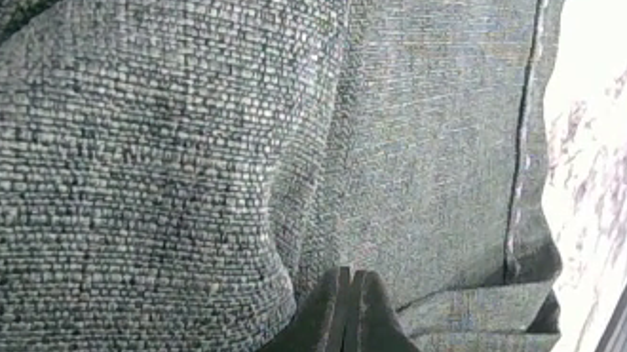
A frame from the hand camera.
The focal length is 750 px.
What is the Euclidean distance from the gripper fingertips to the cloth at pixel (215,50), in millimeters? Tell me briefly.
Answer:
Estimated at 66 millimeters.
